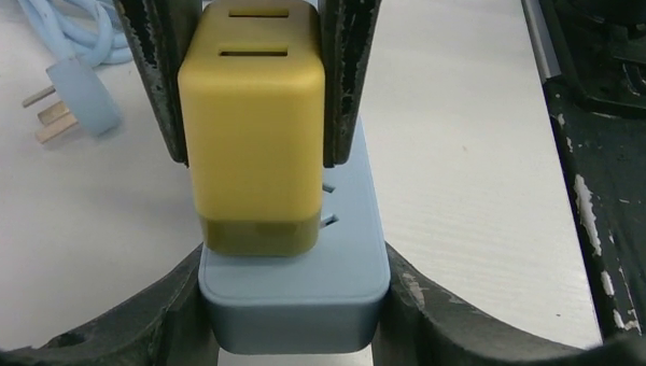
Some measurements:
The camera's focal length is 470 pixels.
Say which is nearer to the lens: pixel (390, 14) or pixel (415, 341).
Pixel (415, 341).
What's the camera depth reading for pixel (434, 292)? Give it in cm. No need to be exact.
About 10 cm.
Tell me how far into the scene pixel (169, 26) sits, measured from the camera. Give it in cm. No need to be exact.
About 8 cm.
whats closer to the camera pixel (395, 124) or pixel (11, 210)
Pixel (11, 210).
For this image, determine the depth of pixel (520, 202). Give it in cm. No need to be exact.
About 23 cm.
